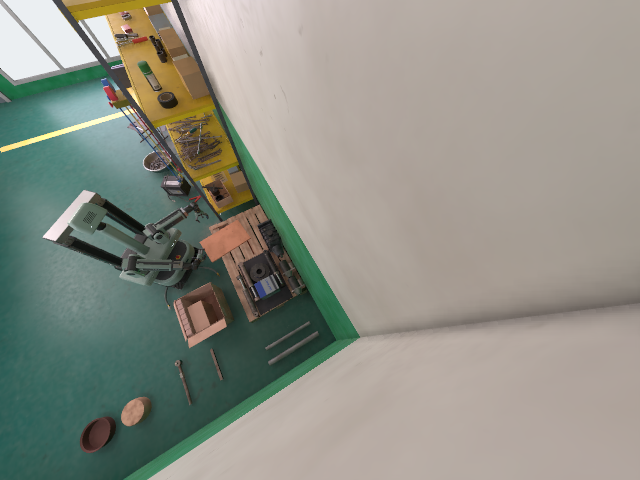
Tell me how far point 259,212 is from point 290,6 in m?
2.443

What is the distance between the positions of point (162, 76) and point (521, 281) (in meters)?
2.483

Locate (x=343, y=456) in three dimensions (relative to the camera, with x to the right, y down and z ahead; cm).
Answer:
(2.1, 19.7, 20.5)

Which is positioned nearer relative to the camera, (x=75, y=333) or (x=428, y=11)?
(x=428, y=11)

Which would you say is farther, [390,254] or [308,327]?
[308,327]

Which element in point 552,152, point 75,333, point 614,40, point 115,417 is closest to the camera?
point 614,40

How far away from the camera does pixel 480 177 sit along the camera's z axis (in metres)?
0.222

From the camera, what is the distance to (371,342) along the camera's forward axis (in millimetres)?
746

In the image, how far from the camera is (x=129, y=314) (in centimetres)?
230.4

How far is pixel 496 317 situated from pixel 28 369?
360.4 cm

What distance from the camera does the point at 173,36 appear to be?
1766 millimetres

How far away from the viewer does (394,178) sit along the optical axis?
337 millimetres

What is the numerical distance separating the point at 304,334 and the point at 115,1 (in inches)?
100.35

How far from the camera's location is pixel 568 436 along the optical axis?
10.6cm

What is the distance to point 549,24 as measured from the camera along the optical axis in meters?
0.140

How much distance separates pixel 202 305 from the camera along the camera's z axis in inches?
82.91

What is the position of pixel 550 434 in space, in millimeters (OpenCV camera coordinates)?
(115, 97, 112)

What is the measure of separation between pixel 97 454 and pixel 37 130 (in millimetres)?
4389

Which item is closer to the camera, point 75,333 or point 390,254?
point 390,254

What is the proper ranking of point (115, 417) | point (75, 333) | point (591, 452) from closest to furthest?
point (591, 452) < point (115, 417) < point (75, 333)

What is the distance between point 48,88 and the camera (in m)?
3.695

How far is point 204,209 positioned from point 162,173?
34.97 inches

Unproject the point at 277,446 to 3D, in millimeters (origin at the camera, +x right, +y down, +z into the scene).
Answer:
(-64, 310, 337)
